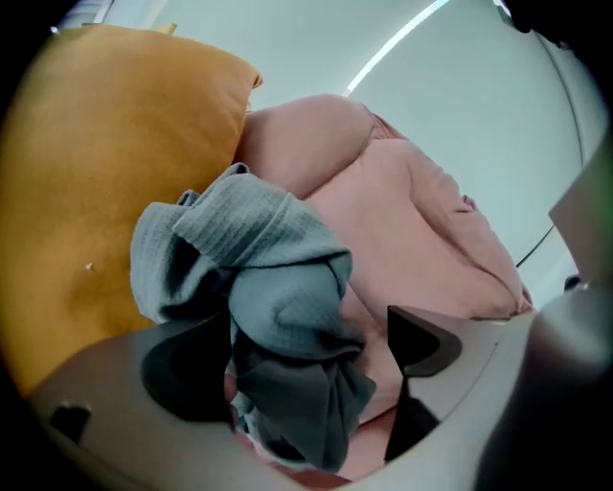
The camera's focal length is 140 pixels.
Operator: What is the distance between point 378,144 and point 419,184, measured point to point (centimetres)?
Robot: 9.1 cm
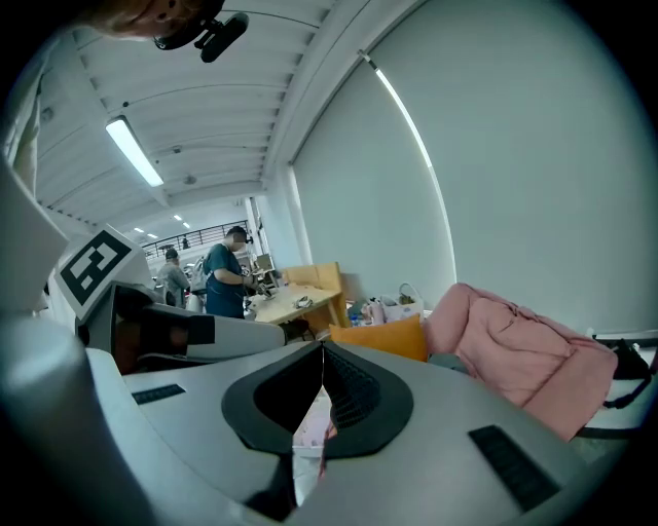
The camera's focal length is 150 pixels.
Operator: What is the distance between point 459,172 and point 282,261, measured point to point (centimetres)?
Robot: 275.7 cm
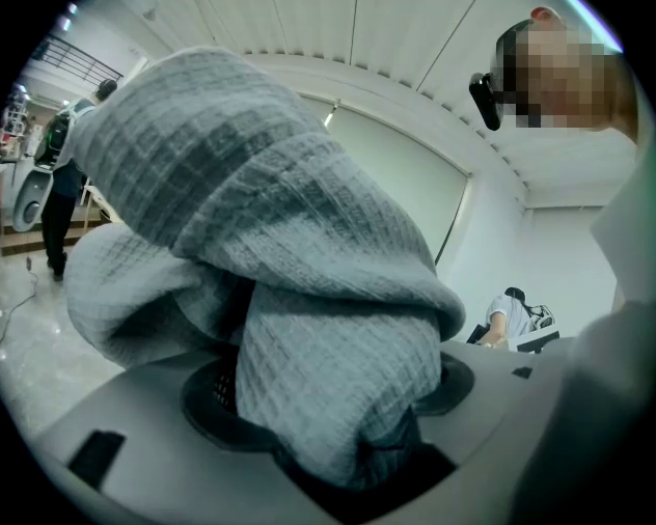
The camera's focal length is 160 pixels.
Operator: What is the distance between point 393,177 and point 372,168, measured point to point (centimetres)?
Robot: 24.4 cm
